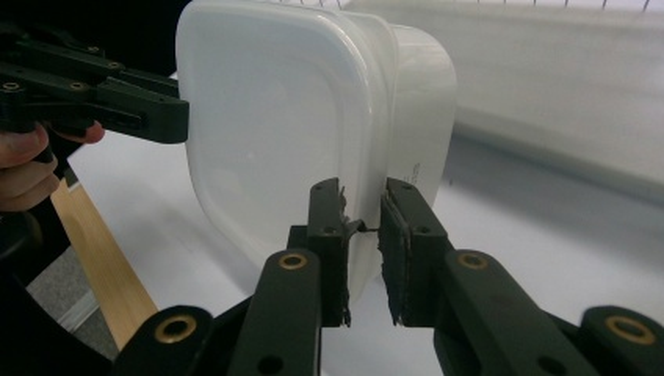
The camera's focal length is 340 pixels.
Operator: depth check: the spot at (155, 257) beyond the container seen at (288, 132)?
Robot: yes
